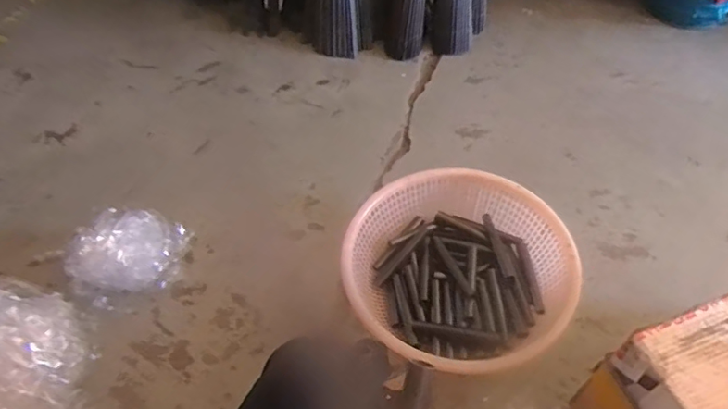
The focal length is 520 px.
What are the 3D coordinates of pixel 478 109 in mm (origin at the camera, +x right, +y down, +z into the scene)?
(289, -240, 1317)

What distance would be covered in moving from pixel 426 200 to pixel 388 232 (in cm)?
10.2

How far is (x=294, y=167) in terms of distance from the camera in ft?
3.975

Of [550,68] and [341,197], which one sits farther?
[550,68]

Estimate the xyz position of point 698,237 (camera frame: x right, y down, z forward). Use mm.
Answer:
(684, 67, 1063)

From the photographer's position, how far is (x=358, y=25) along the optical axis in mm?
1439

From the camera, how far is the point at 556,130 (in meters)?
1.249

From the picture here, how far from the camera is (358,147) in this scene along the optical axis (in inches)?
49.33

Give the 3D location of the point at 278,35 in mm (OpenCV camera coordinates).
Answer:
(-252, -497, 1529)

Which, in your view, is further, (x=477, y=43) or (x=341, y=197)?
(x=477, y=43)

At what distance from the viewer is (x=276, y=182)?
119.4 cm

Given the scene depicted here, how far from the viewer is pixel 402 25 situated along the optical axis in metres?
1.410

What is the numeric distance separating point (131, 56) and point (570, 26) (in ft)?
4.075

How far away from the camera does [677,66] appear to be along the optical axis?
138.4cm

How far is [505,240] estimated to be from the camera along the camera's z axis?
3.346ft

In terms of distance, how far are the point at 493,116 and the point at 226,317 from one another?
2.590 ft

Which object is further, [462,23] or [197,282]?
[462,23]

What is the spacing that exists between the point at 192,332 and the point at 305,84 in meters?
0.722

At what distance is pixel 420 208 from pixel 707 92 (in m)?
0.857

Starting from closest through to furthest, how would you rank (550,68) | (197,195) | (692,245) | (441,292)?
(441,292) → (692,245) → (197,195) → (550,68)

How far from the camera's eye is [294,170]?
1.208m

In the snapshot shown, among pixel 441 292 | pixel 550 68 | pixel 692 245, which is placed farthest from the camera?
pixel 550 68

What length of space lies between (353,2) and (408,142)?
465 mm
